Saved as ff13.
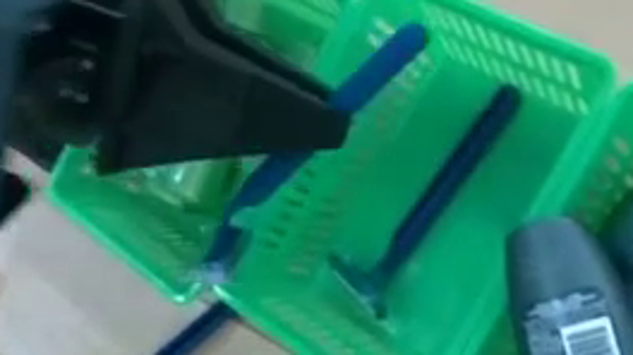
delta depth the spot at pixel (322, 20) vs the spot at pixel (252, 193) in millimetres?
92 millimeters
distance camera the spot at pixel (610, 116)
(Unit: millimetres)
260 millimeters
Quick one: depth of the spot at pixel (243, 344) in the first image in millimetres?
386 millimeters
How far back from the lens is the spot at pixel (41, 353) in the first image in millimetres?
459 millimeters
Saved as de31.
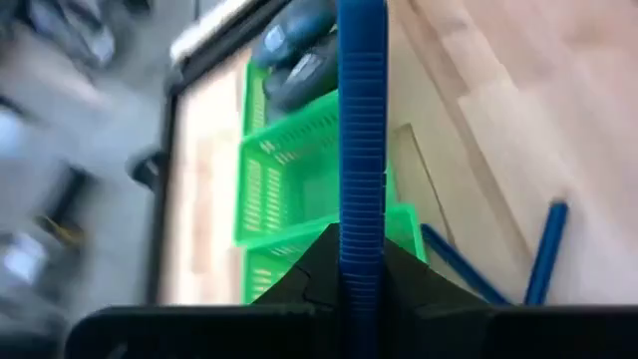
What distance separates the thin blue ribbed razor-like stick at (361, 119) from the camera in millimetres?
64 millimeters
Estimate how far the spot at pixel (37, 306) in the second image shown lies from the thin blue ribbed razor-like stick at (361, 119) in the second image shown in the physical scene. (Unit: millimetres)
3500 millimeters
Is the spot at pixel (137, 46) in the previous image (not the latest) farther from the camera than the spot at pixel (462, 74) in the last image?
no
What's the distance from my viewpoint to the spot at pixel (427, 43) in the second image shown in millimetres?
319 millimeters
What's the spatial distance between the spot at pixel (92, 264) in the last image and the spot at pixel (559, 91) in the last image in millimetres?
3072 millimeters
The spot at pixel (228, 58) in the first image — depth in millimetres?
251 millimeters
